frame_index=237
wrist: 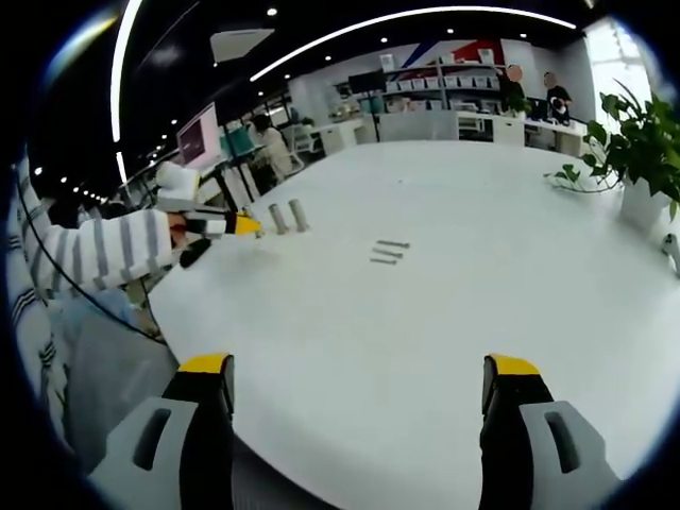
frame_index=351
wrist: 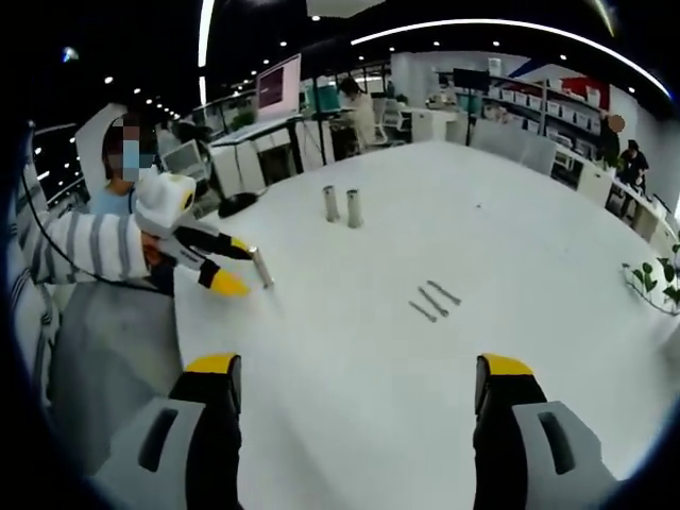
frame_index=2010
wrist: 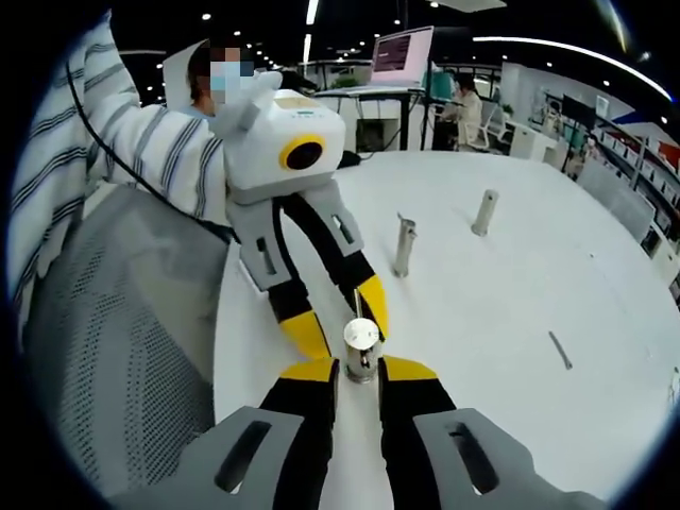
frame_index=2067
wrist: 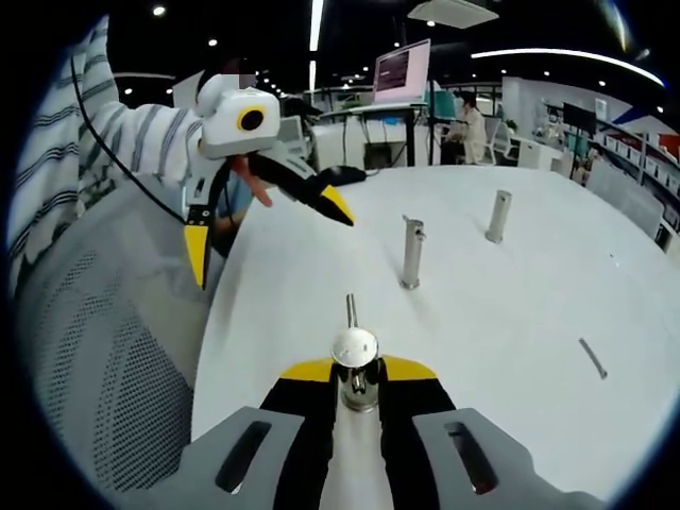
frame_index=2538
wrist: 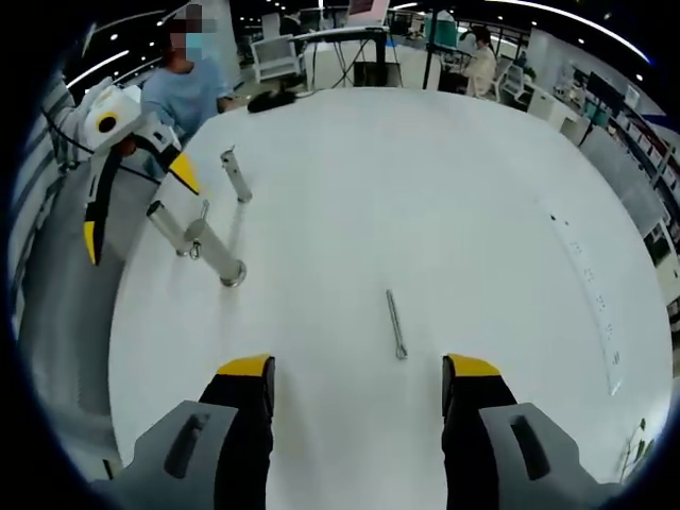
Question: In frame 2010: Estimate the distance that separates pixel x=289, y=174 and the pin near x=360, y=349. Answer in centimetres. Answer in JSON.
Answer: {"result_cm": 10.7}

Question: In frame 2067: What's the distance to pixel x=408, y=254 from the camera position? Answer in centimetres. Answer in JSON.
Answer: {"result_cm": 17.8}

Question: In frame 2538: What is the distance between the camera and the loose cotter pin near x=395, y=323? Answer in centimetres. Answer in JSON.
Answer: {"result_cm": 15.5}

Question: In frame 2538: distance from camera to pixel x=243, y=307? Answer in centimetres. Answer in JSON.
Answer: {"result_cm": 16.3}

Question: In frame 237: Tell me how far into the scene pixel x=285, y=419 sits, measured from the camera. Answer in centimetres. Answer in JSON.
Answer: {"result_cm": 16.5}

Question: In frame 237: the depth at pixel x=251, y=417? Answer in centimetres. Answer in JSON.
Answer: {"result_cm": 16.8}

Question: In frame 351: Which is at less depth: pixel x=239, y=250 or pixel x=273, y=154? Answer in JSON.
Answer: {"result": "pixel x=239, y=250"}

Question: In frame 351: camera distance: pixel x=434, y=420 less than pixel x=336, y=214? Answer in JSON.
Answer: {"result": true}

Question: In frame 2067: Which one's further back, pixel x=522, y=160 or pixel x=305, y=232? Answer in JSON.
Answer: {"result": "pixel x=522, y=160"}

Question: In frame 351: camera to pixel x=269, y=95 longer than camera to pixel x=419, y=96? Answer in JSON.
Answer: {"result": false}

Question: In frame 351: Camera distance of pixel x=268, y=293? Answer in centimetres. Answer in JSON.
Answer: {"result_cm": 28.8}

